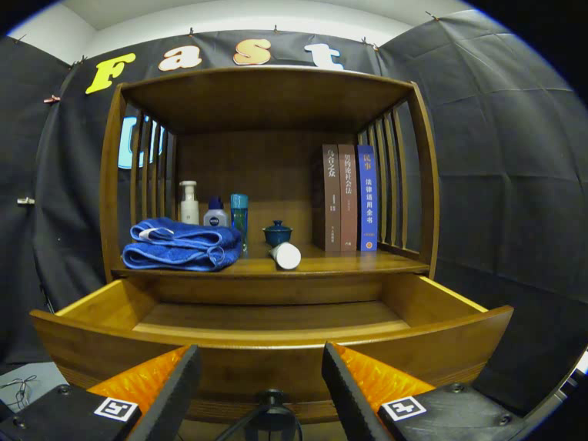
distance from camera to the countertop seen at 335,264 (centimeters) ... 41.0
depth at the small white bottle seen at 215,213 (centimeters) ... 57.2
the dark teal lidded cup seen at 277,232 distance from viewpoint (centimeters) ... 57.7
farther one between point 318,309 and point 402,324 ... point 318,309
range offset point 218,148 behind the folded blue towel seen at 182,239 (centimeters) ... 30.5
